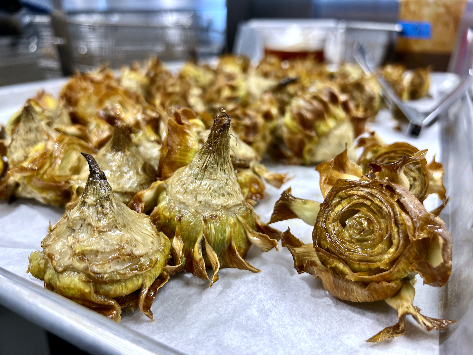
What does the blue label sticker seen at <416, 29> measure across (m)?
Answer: My estimate is 0.029 m.
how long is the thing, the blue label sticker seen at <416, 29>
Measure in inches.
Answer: About 2.3 in.
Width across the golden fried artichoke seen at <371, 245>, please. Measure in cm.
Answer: 6.4 cm or so.
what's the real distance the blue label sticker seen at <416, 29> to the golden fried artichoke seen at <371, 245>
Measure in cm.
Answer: ~69.7 cm
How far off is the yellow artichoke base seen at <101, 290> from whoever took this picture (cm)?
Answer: About 25.5 cm from the camera.
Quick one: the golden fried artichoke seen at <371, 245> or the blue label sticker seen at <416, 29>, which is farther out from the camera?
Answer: The more distant is the blue label sticker.
